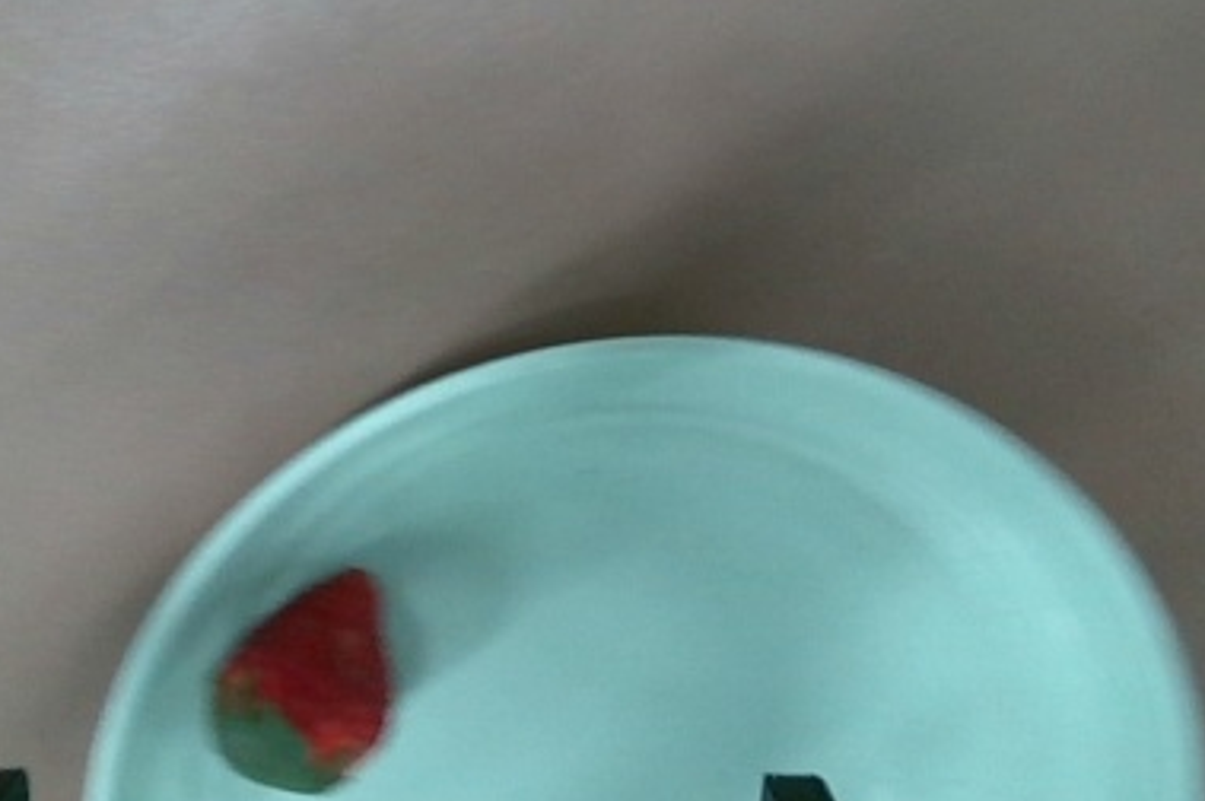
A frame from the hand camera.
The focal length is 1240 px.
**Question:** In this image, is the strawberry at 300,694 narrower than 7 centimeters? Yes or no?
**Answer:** yes

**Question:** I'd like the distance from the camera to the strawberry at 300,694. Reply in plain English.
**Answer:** The strawberry at 300,694 is at a depth of 20.2 centimeters.

